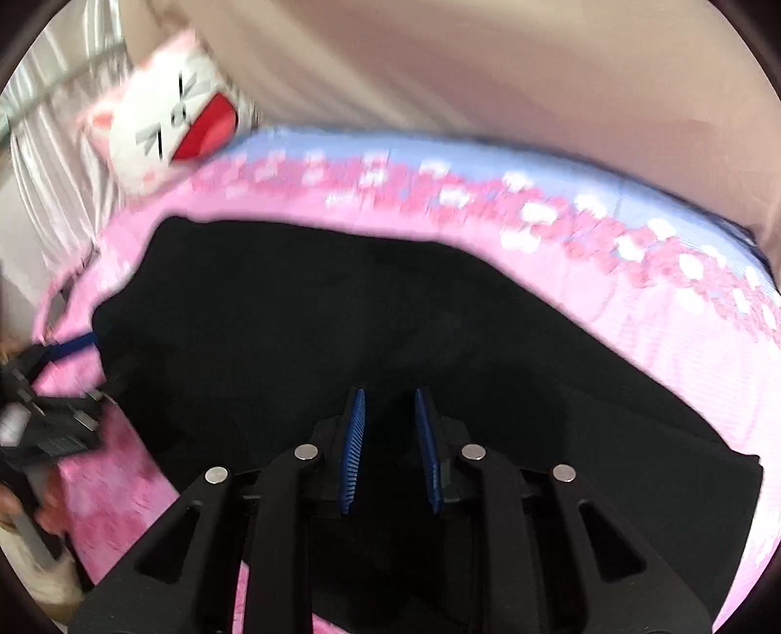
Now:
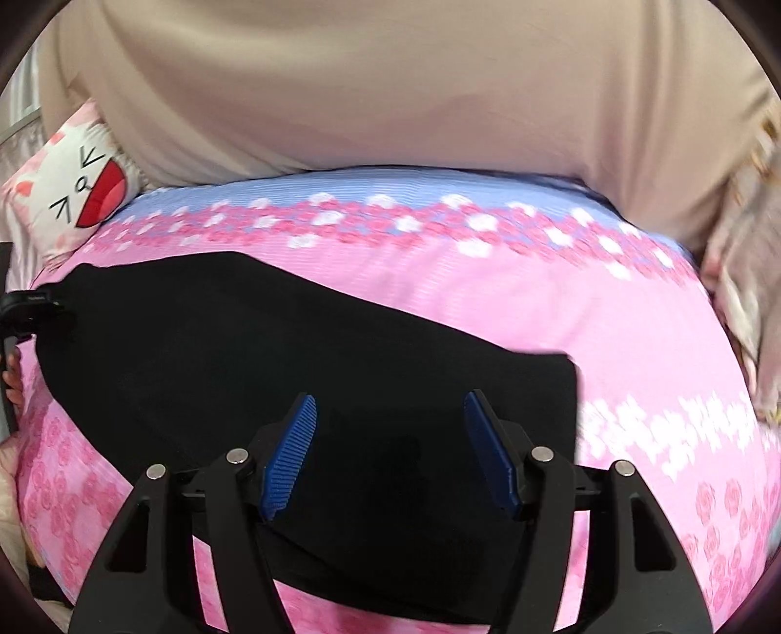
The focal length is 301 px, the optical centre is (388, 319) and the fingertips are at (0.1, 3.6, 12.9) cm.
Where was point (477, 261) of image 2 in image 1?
[695, 318]
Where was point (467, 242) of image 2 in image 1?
[683, 291]
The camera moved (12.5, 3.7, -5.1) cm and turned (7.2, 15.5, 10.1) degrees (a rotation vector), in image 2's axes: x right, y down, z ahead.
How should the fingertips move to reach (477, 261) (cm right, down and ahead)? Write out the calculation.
In image 1: (695, 318)
Lens distortion: too large to triangulate
Depth by eye ≈ 26.8 cm
Right of the camera ≈ 8.2 cm
Down from the camera ≈ -5.5 cm
From the fingertips = (right, down, depth) − fingertips = (8.2, -5.5, 26.8) − (0.1, 3.6, 12.9) = (8.1, -9.1, 13.9) cm
Between the fingers? no
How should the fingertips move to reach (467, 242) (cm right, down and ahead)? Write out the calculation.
In image 1: (683, 291)
Lens distortion: too large to triangulate
Depth by eye ≈ 28.8 cm
Right of the camera ≈ 8.0 cm
Down from the camera ≈ -7.8 cm
From the fingertips = (right, down, depth) − fingertips = (8.0, -7.8, 28.8) − (0.1, 3.6, 12.9) = (7.9, -11.4, 15.9) cm
Between the fingers? no
